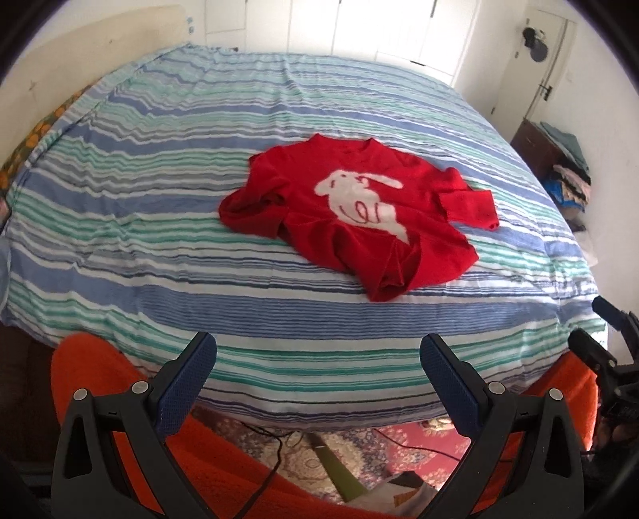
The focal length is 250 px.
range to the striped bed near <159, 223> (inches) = 13
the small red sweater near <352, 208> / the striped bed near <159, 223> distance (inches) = 12
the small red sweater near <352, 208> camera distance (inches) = 15
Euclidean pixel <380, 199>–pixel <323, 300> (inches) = 8
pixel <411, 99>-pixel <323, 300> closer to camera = pixel <323, 300>
